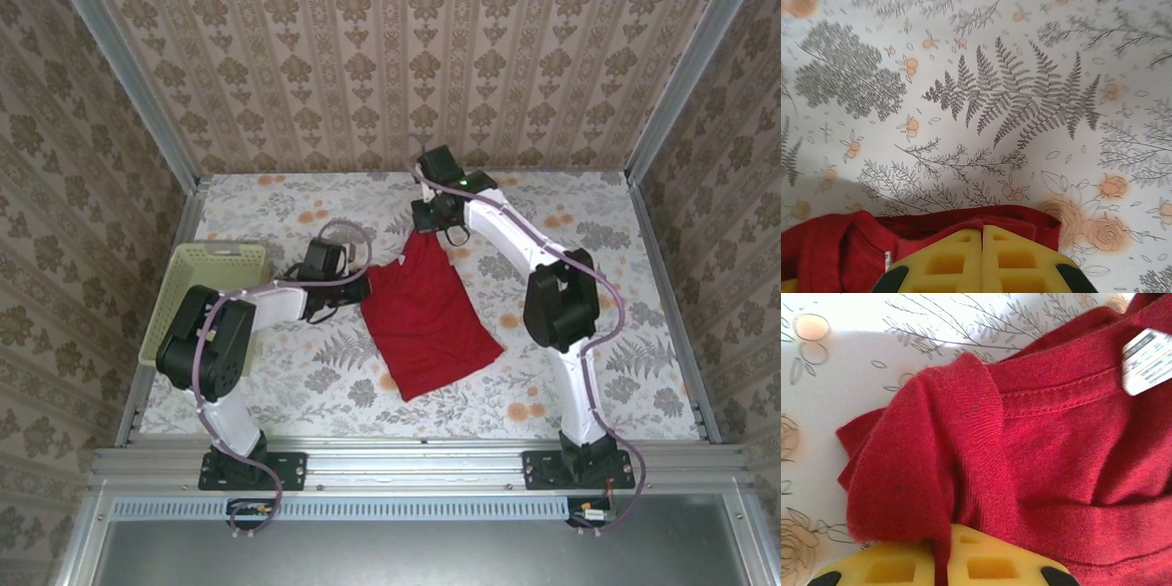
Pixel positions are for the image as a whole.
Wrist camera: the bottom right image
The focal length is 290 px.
the white label at (1149, 360) left/right from fingers:
8.0 centimetres right
gripper advance to level with the white label at (1149, 360):
4.1 centimetres
